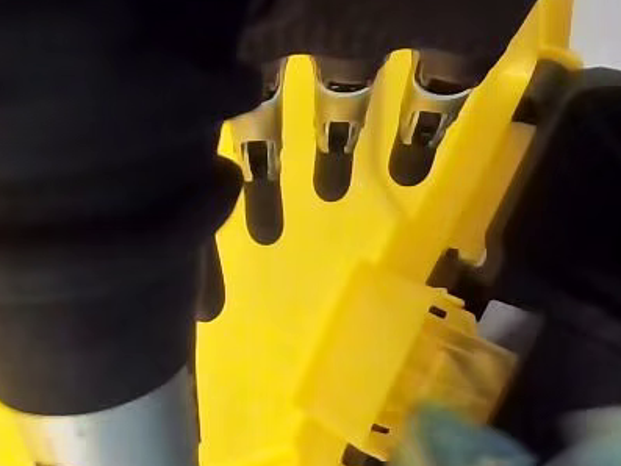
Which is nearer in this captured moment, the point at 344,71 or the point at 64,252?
the point at 64,252

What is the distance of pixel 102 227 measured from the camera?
0.173ft

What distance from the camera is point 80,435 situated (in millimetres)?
61

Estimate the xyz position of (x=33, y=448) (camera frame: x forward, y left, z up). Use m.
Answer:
(0.066, 0.042, -0.033)

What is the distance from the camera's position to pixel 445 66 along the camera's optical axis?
10.8 centimetres

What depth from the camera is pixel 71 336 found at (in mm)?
55

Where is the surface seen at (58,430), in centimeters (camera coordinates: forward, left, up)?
(6.2, 3.6, -2.8)

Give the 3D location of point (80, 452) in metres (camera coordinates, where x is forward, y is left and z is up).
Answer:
(0.062, 0.033, -0.031)

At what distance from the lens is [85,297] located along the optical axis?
0.175 ft

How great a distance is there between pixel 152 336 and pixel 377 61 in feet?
0.277

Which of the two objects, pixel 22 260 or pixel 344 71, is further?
pixel 344 71

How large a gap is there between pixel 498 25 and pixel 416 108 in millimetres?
54

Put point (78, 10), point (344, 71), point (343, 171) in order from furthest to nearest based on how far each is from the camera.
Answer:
point (343, 171) > point (344, 71) > point (78, 10)

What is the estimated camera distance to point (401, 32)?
3.19 inches

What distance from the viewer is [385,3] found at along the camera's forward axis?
0.245 feet

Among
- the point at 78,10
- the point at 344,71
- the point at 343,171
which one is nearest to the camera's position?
the point at 78,10

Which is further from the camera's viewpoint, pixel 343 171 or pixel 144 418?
pixel 343 171

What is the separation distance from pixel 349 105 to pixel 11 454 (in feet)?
0.625

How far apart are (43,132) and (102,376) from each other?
0.031m

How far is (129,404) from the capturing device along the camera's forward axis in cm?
6.0

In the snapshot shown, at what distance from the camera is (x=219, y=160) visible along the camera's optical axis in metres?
0.064

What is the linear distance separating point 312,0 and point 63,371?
0.199 feet

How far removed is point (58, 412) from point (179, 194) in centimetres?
3.6
